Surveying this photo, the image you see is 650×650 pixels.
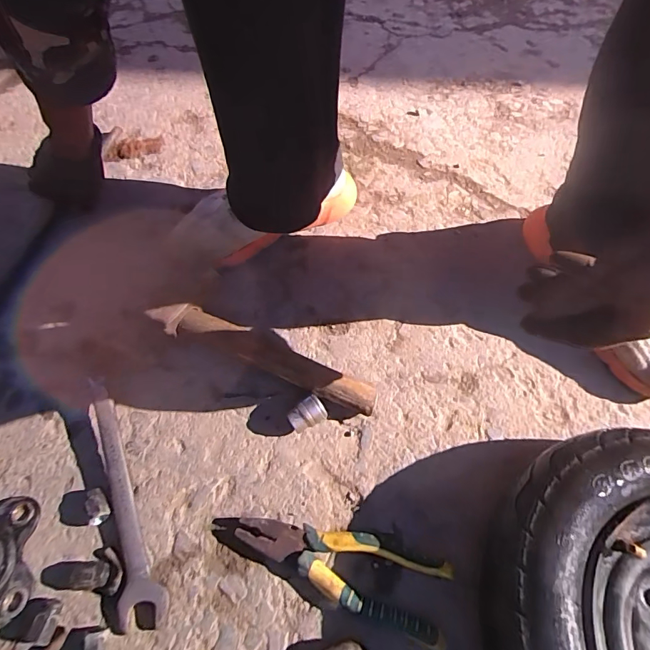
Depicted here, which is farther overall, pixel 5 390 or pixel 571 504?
pixel 5 390

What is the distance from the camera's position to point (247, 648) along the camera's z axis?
392 millimetres

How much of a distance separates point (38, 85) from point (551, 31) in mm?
1090

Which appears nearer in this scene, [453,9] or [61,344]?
[61,344]

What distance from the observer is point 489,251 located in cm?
60.2

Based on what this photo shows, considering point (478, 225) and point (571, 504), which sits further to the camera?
point (478, 225)

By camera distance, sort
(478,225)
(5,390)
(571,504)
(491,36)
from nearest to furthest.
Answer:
(571,504) → (5,390) → (478,225) → (491,36)

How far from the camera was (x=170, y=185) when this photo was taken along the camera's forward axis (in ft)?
2.10

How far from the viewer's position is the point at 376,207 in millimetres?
637

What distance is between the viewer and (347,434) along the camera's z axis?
479 millimetres

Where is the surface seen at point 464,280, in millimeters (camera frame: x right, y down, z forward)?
(187, -65, 580)

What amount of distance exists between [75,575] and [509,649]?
355mm

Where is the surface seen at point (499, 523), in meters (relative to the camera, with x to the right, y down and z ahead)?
(0.152, 0.169, 0.407)

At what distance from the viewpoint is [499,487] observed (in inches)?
17.94

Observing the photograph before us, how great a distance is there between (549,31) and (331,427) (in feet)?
3.49

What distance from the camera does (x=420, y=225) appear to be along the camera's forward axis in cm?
62.4

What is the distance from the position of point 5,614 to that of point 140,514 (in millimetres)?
122

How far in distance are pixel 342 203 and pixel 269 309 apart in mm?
193

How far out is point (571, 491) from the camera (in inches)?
15.13

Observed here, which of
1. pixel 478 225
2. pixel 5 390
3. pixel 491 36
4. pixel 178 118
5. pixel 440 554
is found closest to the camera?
pixel 440 554

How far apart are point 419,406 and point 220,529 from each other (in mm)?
239

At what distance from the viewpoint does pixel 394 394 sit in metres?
0.50

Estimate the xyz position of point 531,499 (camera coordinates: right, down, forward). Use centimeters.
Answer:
(17.3, 14.3, 38.9)
